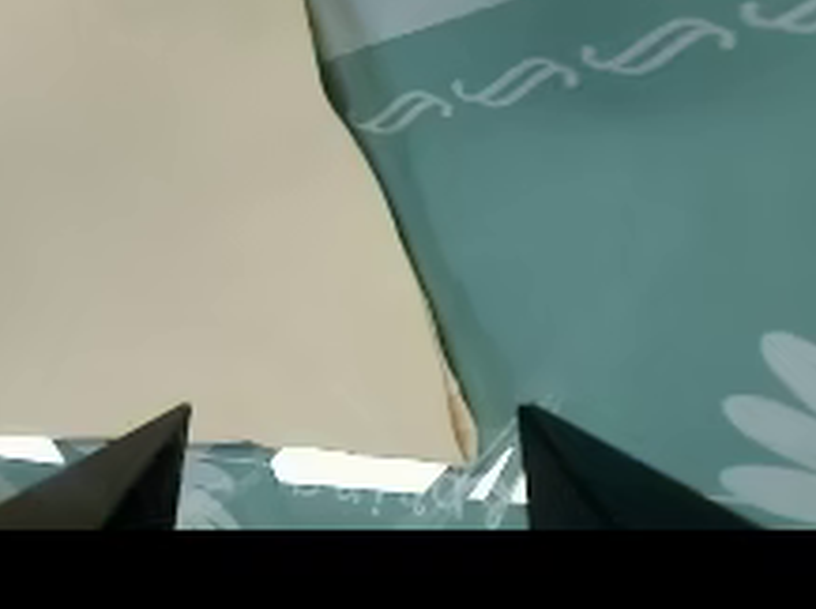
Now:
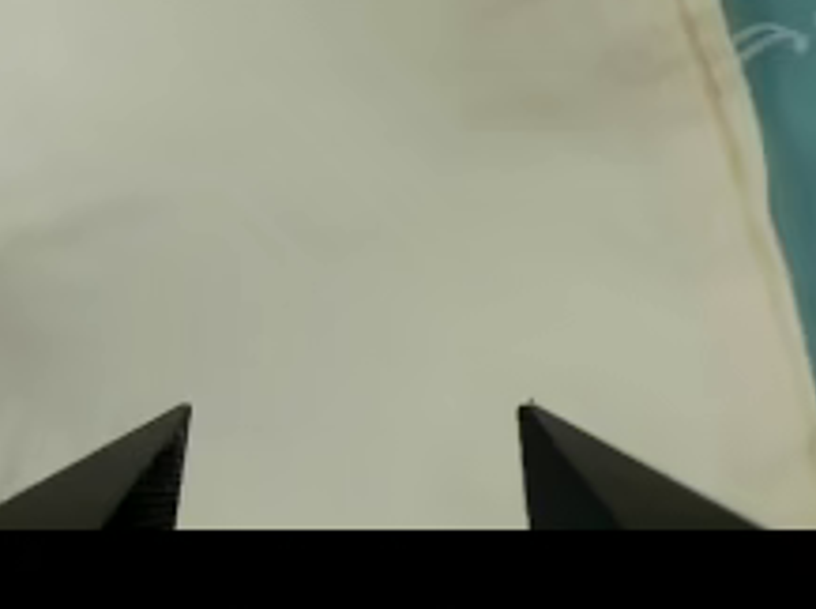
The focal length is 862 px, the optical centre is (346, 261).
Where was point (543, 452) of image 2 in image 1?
on the gripper
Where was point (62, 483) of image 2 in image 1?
on the gripper
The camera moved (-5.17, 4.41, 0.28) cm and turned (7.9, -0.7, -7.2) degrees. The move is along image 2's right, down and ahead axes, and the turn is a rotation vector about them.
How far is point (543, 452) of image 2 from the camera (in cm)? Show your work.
Same point in image 1: it moves with the camera, so can't triangulate
Depth by eye ≈ 17.7 cm
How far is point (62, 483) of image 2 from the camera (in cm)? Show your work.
Same point in image 1: it moves with the camera, so can't triangulate
Depth by eye ≈ 14.8 cm
